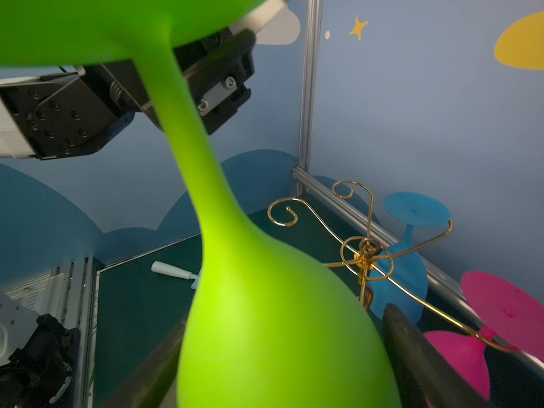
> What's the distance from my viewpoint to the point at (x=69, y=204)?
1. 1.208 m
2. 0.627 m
2.
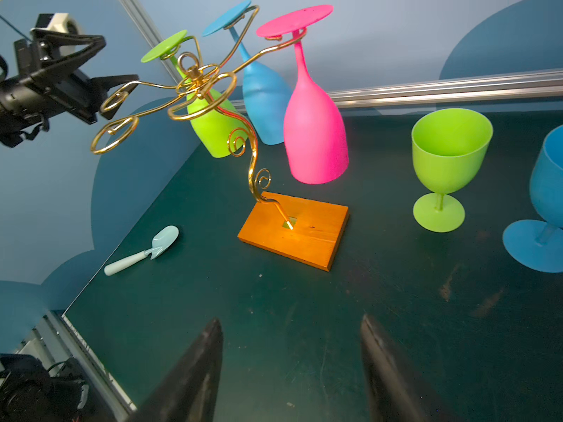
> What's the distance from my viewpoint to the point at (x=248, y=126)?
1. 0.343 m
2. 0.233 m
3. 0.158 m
1.
